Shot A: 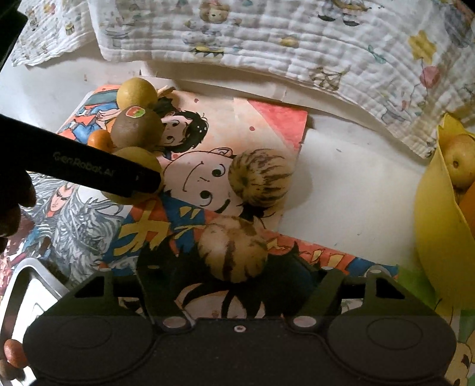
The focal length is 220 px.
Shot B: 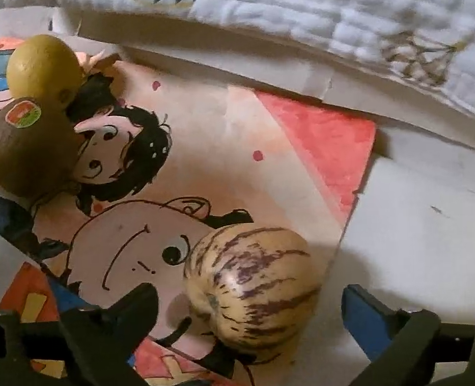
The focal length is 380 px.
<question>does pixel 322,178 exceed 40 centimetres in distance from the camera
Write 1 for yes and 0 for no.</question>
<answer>0</answer>
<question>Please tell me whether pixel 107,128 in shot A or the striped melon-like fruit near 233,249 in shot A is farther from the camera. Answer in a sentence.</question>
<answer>I'd go with pixel 107,128 in shot A.</answer>
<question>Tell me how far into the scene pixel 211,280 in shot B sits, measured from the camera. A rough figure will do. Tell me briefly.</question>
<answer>13 centimetres, roughly.</answer>
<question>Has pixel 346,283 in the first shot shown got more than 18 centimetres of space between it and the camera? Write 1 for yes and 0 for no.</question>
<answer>0</answer>
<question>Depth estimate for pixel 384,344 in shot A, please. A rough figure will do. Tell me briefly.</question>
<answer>Roughly 4 centimetres from the viewpoint.</answer>
